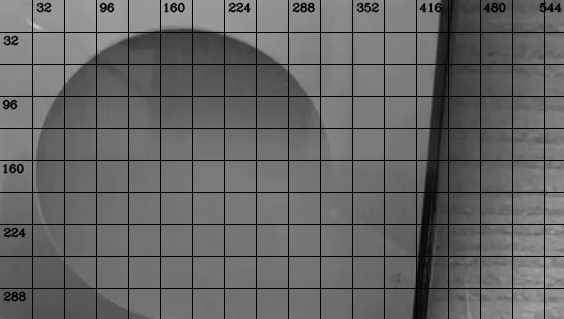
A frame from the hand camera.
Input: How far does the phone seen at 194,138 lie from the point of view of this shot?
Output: around 3.2 in
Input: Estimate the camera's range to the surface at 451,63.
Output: around 3.4 in
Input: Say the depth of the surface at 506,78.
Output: around 3.6 in
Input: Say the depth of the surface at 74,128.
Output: around 3.1 in
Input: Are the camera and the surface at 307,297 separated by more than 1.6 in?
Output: yes
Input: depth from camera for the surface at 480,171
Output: around 3.7 in
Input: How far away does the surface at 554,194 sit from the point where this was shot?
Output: around 3.8 in
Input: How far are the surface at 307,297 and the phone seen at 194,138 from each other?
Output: around 1.3 in
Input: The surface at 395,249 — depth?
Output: around 3.5 in
